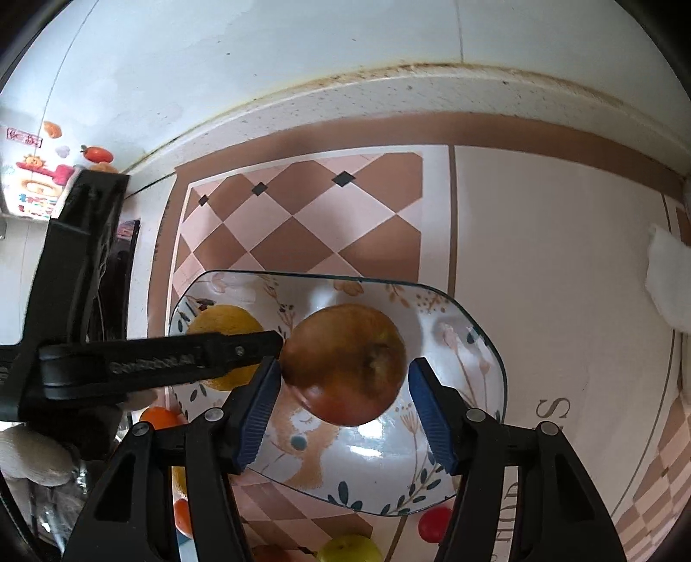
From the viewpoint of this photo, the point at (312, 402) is 11.9 cm away.
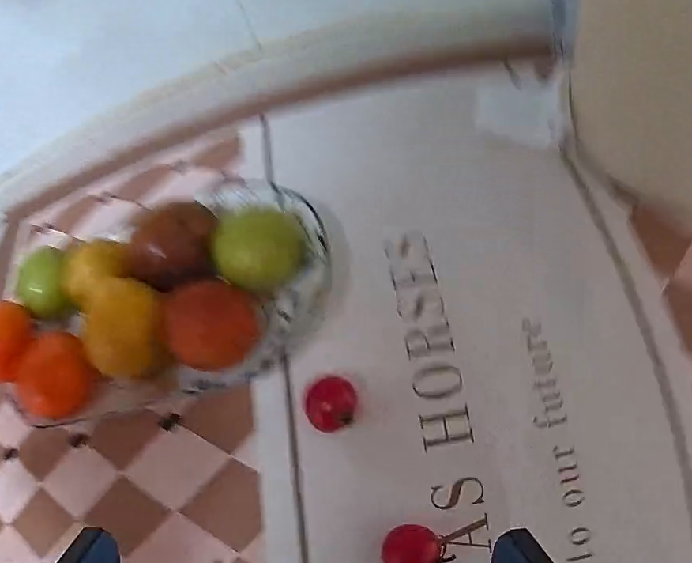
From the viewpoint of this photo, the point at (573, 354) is 26.5 cm away.
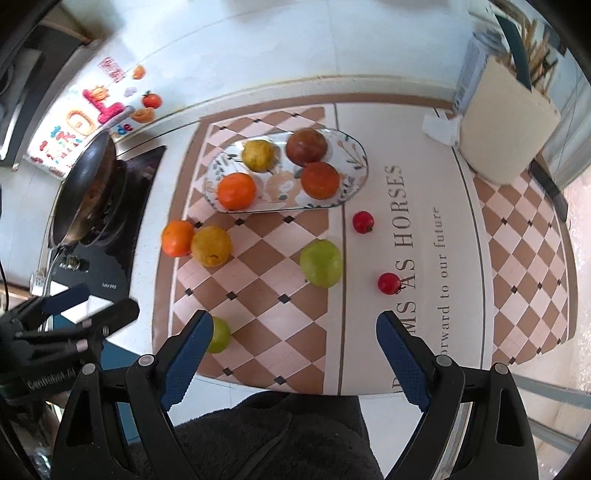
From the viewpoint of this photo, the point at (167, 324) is 34.8 cm away.
